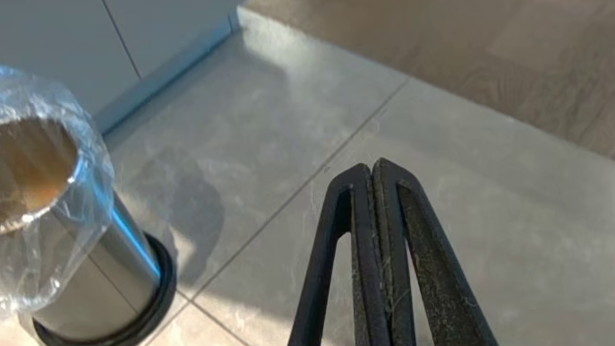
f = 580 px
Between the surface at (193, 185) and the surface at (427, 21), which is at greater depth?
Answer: The surface at (427, 21)
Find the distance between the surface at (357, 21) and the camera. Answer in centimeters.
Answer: 125.8 cm
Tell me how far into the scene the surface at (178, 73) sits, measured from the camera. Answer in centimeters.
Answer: 121.3 cm
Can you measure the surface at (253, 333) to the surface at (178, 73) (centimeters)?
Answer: 61.4 cm
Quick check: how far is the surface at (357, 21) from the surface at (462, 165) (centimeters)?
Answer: 45.7 cm
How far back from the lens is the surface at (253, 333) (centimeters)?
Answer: 82.5 cm
